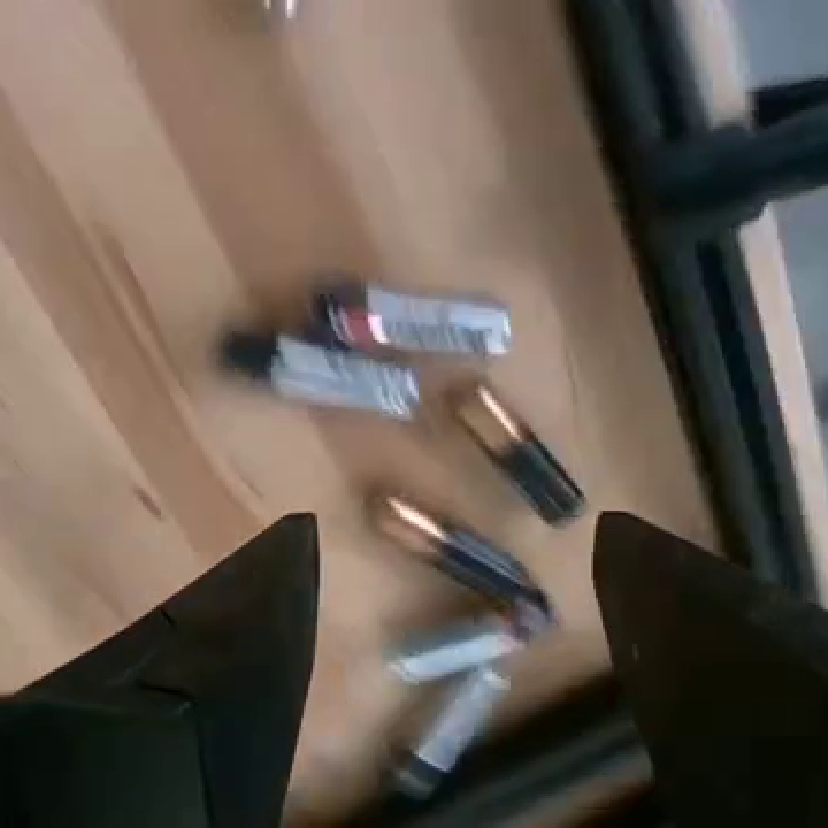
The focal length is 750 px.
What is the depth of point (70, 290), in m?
0.17
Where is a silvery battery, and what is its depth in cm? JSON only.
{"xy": [456, 727], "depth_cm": 22.2}
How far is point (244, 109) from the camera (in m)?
0.17
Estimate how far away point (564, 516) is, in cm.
20.8
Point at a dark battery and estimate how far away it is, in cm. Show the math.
Location: (543, 481)
Opposite edges: (462, 385), (571, 516)
Apparent span = √((571 − 462)² + (516 − 385)²) = 170 px
True span ≈ 4.9 cm
Distance from the camera = focal length × true span / apparent span = 750 × 4.9 / 170 = 21.6 cm
